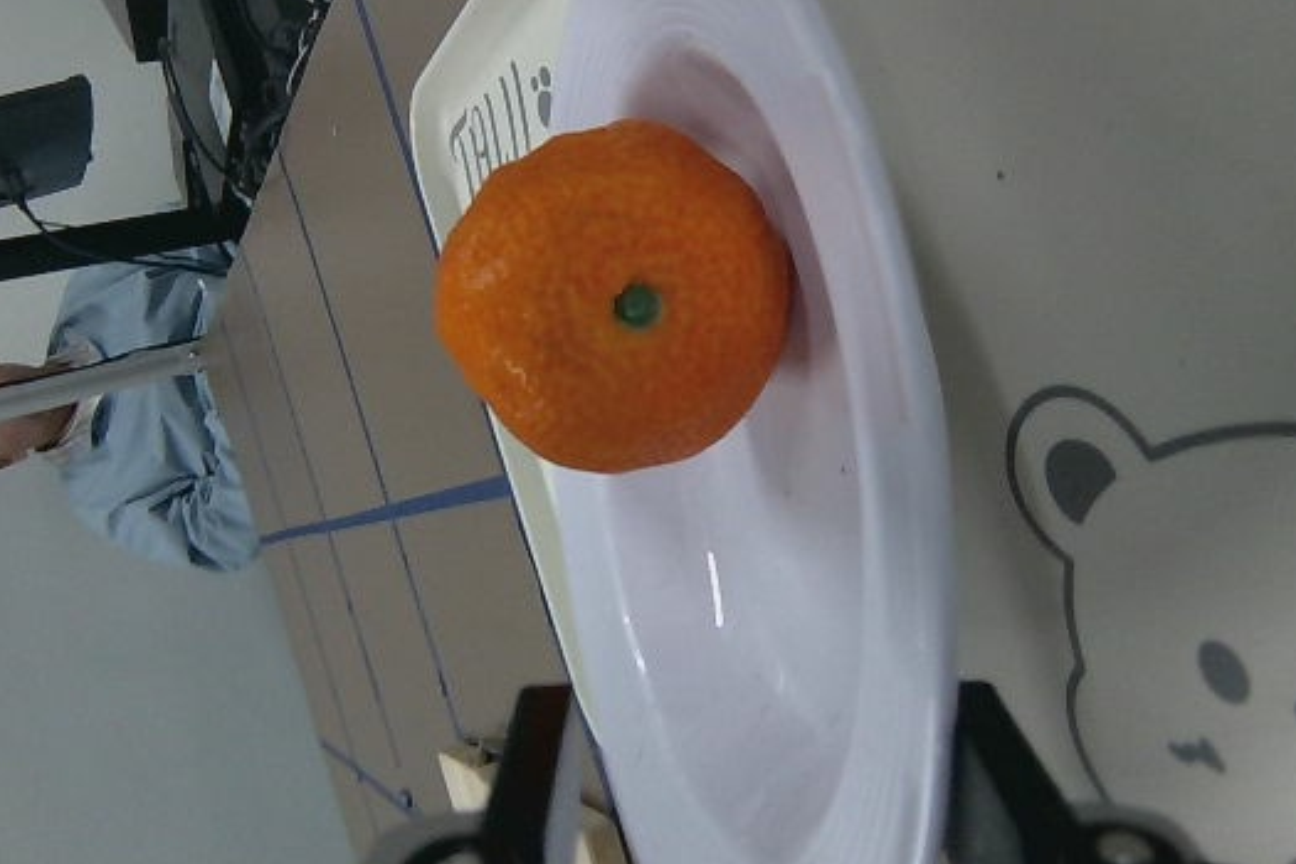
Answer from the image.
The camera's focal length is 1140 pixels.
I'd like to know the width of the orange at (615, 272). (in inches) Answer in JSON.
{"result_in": 2.6}
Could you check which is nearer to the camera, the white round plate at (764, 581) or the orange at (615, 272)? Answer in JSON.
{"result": "orange"}
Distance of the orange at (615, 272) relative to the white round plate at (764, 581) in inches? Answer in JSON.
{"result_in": 4.1}
